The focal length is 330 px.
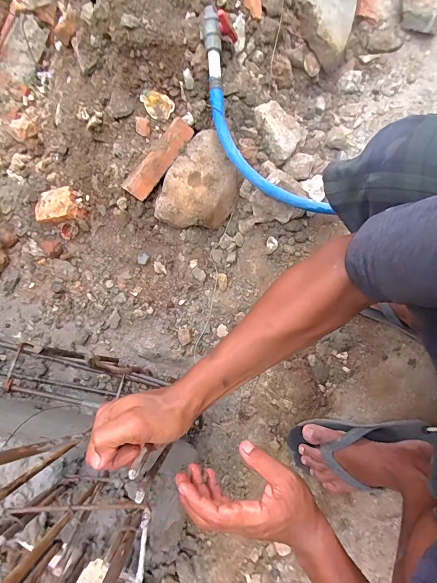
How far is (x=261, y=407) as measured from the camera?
2.168 ft

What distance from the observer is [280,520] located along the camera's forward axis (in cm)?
34.7

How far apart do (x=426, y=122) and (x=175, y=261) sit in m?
0.549

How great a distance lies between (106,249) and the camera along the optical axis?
78.0cm

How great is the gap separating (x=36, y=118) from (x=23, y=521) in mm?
980

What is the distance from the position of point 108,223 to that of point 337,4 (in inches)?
27.69

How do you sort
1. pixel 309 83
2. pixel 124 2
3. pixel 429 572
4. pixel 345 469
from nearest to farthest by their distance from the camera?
pixel 429 572 < pixel 345 469 < pixel 124 2 < pixel 309 83

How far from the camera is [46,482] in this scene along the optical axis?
1.314ft

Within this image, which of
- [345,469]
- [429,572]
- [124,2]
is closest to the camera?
[429,572]

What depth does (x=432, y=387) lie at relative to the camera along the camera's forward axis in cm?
59.7

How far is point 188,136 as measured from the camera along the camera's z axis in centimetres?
67.4

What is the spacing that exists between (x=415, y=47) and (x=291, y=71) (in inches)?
12.52

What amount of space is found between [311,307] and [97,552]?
0.404 metres

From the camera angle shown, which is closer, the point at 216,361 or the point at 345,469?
the point at 216,361

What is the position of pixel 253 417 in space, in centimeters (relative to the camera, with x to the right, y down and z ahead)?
(7.1, 25.7, 66.9)

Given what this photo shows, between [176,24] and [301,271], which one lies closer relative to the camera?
[301,271]

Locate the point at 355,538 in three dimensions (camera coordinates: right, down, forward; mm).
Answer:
(230, 415, 552)

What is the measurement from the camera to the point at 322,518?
1.217ft

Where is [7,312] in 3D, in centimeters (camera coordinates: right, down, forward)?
(-50.7, 5.0, 79.1)

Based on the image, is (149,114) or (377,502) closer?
(377,502)

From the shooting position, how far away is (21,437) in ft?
1.565

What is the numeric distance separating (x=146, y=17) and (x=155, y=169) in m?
0.279

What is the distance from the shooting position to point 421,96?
30.56 inches
